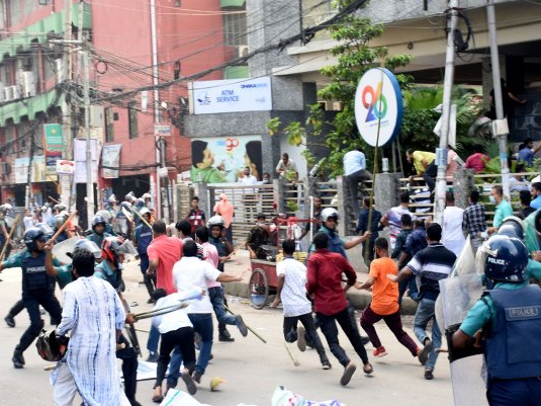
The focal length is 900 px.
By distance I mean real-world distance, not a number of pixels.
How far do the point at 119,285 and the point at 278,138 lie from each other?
17.4 meters

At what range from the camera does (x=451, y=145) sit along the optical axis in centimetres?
1655

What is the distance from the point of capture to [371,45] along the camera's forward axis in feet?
77.9

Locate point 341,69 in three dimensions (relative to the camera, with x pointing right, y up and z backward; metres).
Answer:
(1.58, 2.97, -19.94)

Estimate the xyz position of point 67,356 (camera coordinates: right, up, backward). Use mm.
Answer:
(-1613, -1220, -7113)

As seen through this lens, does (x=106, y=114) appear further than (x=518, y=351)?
Yes

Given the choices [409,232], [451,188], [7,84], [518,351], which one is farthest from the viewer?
[7,84]

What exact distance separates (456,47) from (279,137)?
40.5 ft

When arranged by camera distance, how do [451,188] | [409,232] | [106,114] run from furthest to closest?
[106,114] → [451,188] → [409,232]

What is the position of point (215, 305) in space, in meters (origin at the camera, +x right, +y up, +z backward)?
(-0.69, -1.29, -11.27)

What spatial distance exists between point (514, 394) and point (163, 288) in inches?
253

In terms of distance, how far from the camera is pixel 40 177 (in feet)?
155

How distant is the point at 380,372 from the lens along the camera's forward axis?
10.2 m

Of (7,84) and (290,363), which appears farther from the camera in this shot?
(7,84)

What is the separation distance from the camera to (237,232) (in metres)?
25.0

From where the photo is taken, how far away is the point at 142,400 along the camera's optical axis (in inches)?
356

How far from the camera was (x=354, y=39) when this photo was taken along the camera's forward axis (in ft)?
67.0

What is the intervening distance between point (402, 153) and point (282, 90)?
848cm

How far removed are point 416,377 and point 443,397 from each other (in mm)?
1029

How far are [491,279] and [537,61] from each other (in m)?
20.4

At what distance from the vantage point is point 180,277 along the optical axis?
9268 mm

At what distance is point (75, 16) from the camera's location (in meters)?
39.7

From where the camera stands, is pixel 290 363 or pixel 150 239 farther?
pixel 150 239
